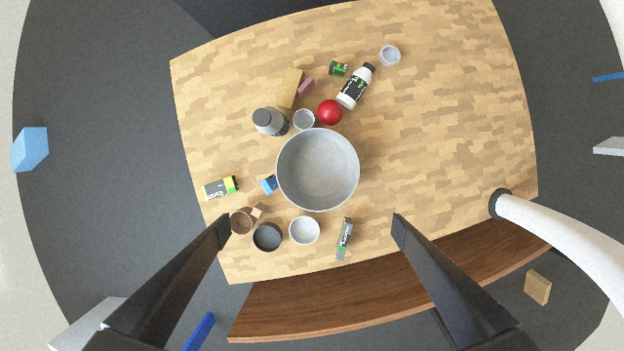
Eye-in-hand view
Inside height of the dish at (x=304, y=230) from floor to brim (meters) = 0.024
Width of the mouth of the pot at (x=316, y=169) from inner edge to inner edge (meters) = 0.157
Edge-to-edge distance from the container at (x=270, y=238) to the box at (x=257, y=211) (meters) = 0.024
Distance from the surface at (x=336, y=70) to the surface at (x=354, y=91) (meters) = 0.057
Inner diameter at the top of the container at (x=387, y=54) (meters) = 0.038
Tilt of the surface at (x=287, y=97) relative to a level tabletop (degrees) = 0
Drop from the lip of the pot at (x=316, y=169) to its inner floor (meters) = 0.076
